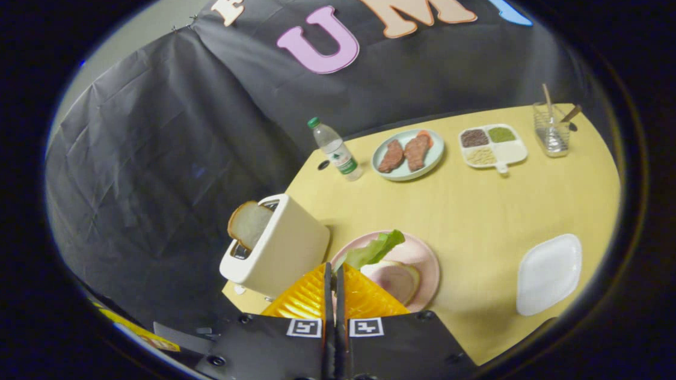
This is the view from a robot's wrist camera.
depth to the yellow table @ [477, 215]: 29.8 cm
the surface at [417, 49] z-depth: 46.0 cm
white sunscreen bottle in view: no
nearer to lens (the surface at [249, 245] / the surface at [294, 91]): the surface at [249, 245]
